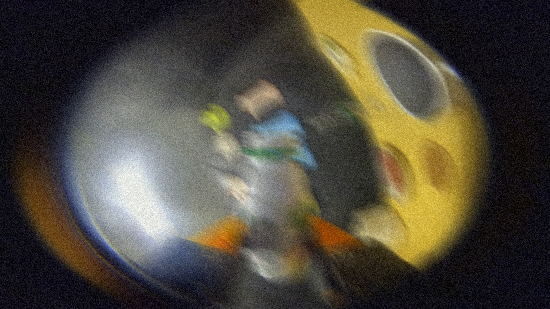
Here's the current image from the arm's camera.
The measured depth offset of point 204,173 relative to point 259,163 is one hundred twenty centimetres.
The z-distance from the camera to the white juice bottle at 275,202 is nine centimetres.
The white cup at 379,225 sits thirty-three centimetres from the camera.
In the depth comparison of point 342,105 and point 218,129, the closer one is point 342,105.
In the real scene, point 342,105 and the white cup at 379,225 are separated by forty-six centimetres, point to point.
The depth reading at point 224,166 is one hundred seventeen centimetres.
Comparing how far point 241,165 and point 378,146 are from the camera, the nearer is point 378,146.
